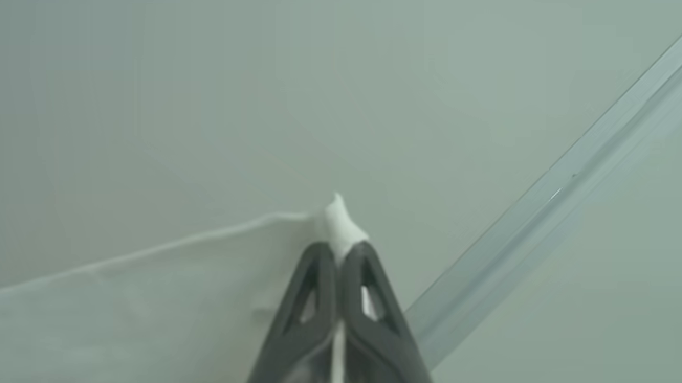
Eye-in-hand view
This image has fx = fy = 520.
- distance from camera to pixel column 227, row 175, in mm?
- approx. 435 millimetres
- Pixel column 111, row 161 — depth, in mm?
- approx. 401 millimetres
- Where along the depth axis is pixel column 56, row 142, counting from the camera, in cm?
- approx. 38.5 centimetres
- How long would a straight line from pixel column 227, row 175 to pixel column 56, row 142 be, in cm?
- approx. 13.5 centimetres
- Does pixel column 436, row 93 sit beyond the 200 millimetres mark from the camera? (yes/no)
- yes
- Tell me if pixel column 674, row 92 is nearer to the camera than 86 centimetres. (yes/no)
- yes
